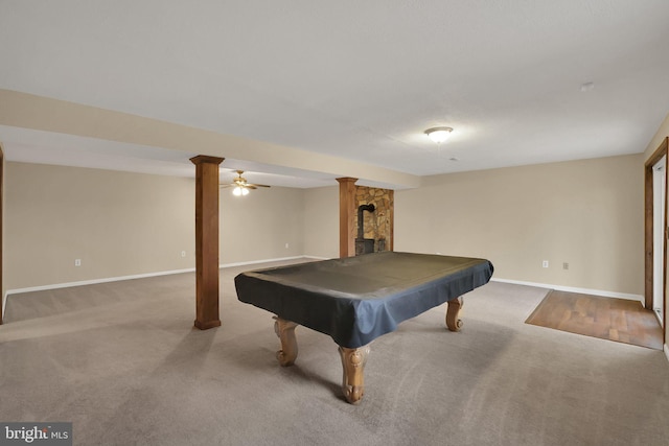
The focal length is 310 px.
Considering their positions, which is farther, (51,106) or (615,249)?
(615,249)

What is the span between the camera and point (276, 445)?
1625 millimetres

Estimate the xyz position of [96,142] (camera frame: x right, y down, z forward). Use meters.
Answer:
(-2.16, -0.73, 2.79)

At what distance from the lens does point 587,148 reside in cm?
418

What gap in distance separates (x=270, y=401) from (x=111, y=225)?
212 inches

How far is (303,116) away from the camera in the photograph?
290cm

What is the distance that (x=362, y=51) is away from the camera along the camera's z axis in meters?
1.78

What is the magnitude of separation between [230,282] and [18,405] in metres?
3.67

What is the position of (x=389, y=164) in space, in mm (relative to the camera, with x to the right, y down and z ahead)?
(966, -1030, 5402)

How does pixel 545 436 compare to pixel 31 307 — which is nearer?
pixel 545 436

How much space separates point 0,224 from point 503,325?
592 centimetres

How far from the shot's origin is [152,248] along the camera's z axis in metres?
6.26

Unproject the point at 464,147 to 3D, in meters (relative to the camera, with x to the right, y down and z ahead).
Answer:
(1.74, -1.01, 4.11)

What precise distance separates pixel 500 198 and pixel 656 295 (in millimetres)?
2495

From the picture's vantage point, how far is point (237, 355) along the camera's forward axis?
107 inches

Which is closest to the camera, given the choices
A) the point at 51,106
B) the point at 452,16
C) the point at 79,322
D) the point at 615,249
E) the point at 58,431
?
the point at 452,16

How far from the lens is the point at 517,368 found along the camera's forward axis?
2.47 m

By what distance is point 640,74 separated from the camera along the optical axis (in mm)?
2043

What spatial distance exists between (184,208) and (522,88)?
6.49 metres

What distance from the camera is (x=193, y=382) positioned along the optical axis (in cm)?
226

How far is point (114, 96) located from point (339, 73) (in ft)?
5.93

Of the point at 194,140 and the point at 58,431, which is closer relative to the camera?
the point at 58,431

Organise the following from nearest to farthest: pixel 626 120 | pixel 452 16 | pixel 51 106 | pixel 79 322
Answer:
pixel 452 16 → pixel 51 106 → pixel 626 120 → pixel 79 322
